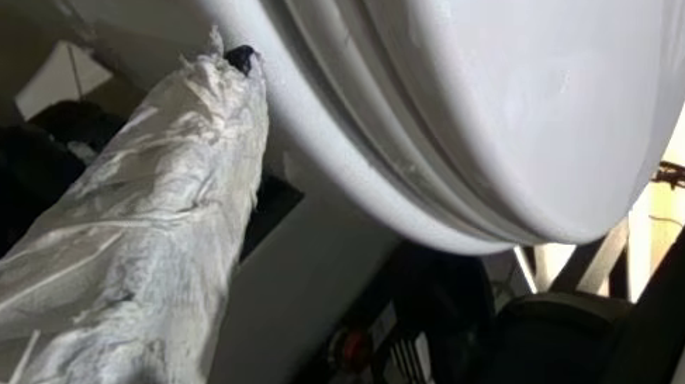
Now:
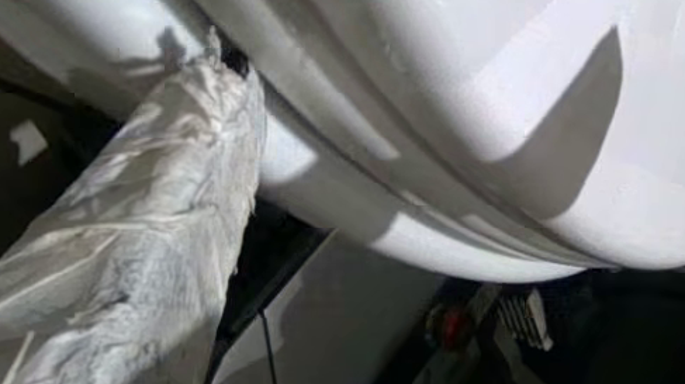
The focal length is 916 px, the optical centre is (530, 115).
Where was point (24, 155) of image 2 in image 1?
out of view
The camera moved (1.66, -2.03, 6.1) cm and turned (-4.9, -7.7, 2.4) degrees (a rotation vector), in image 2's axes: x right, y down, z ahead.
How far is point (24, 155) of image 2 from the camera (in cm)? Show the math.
Same point in image 1: out of view, so can't triangulate
Depth: about 54.9 cm
